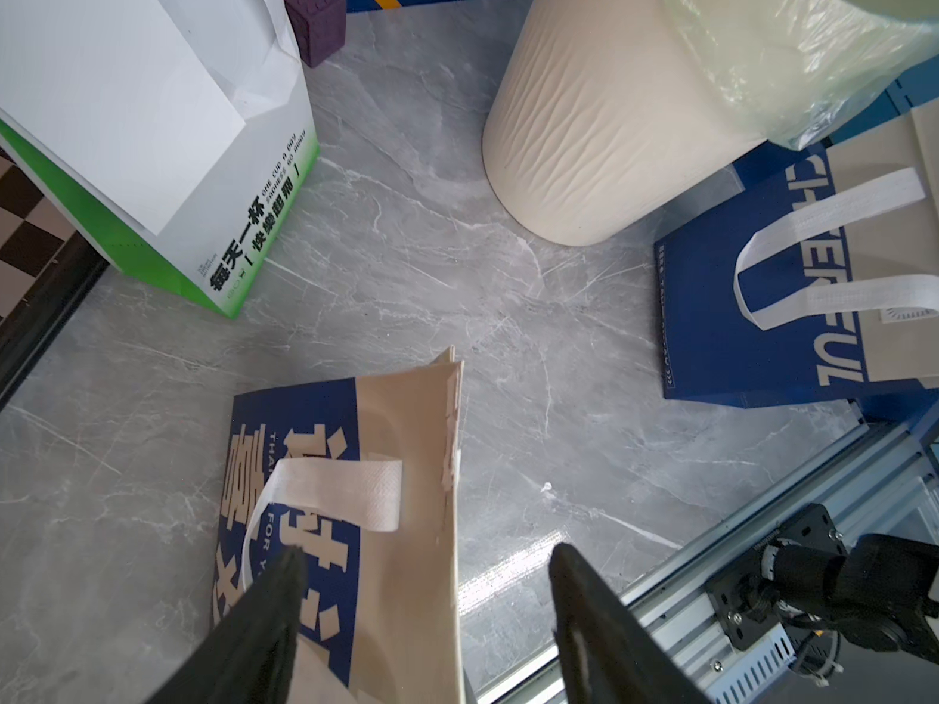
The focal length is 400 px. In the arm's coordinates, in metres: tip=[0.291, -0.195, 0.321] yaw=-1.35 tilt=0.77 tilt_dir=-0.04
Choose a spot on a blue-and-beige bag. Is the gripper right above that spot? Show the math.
Blue-and-beige bag: at (304, 422)
Going straight down, the gripper lands at: (388, 521)
Offset right in the image ≈ -0.040 m
Offset up in the image ≈ 0.042 m
Image right, in the arm's axes = (cos(yaw), sin(yaw)) = (cos(-1.35), sin(-1.35)) = (0.219, -0.976)
Image up, in the arm's axes = (-sin(yaw), cos(yaw)) = (0.976, 0.219)
Move = offset right × image right + offset up × image up = -0.040 × (0.219, -0.976) + 0.042 × (0.976, 0.219) = (0.032, 0.048) m
Target = tip + move = (0.291, -0.195) + (0.032, 0.048) = (0.323, -0.147) m
Distance to move = √(0.032² + 0.048²) = 0.058 m
Lined up (within 0.02 m)? 0.058 ≥ 0.02, so no
